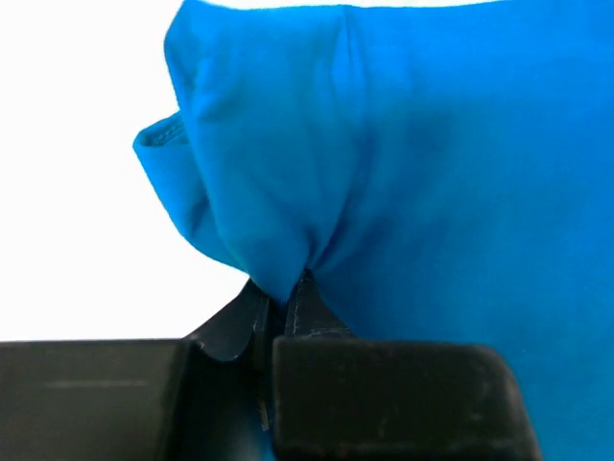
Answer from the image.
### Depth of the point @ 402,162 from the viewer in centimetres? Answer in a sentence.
Looking through the camera, the point @ 402,162 is about 13.4 centimetres away.

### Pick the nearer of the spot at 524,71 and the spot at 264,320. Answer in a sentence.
Comparing how far the spot at 524,71 and the spot at 264,320 are from the camera, the nearer is the spot at 264,320.

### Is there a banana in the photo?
No, there is no banana in the photo.

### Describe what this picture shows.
A dark gripper pinches a piece of blue fabric, which bunches into folds in front of a plain white background.

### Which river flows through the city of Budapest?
The Danube flows through Budapest.

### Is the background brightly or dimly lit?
The background is very bright, so much so that it looks almost pure white.

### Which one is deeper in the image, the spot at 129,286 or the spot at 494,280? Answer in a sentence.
Ranking the spot at 494,280 and the spot at 129,286 by depth, the farther comes out as the spot at 129,286.

